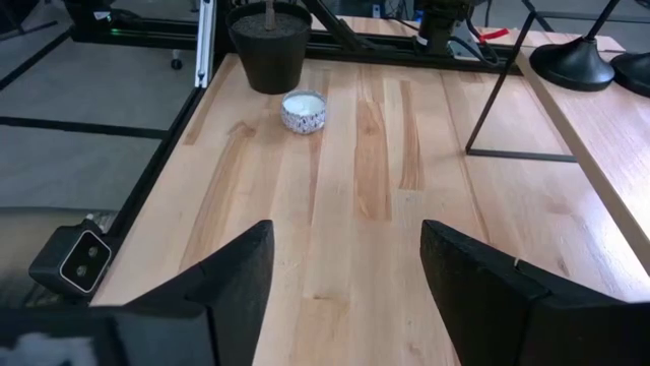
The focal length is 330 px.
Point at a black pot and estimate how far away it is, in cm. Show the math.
Position in the image: (271, 56)
Endpoints: (236, 48), (305, 48)
Apparent size = 305 − 236 = 69 px
Real size ≈ 9.5 cm
Distance from the camera = focal length × real size ÷ apparent size = 330 × 9.5 ÷ 69 = 45.4 cm
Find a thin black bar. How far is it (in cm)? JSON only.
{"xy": [66, 126], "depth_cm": 166.8}
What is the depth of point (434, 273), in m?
0.096
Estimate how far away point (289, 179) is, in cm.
39.6
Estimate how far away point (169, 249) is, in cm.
32.9
